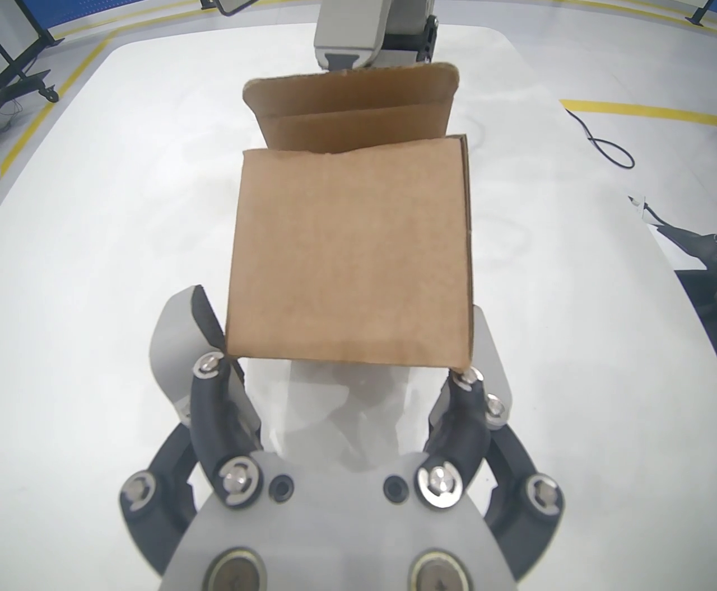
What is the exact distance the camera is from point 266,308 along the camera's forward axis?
0.088m

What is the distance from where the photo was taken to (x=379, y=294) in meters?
0.087

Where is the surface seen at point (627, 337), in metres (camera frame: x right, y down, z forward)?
(0.190, 0.025, 0.166)

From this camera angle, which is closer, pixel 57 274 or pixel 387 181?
pixel 387 181

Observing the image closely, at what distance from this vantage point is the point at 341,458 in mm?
141

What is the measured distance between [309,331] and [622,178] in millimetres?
1584

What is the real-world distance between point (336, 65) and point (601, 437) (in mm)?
223

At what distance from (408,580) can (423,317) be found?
0.201ft

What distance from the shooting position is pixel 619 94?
1260mm

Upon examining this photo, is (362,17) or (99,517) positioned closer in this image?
(362,17)

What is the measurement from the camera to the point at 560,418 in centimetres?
14.7

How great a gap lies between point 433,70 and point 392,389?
144 millimetres

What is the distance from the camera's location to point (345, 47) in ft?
0.269

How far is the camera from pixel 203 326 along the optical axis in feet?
0.294

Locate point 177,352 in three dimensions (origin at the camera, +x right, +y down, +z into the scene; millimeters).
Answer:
(-53, 17, 85)

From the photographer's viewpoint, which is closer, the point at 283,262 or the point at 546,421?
the point at 283,262

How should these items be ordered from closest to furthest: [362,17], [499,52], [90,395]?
[362,17] → [90,395] → [499,52]

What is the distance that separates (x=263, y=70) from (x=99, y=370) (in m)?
0.365

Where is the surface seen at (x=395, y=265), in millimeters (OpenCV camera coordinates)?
(17, -11, 87)

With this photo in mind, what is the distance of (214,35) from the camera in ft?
1.188

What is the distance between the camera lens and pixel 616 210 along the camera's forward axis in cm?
21.6

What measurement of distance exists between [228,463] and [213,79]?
1.352ft

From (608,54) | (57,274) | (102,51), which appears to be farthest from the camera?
(102,51)
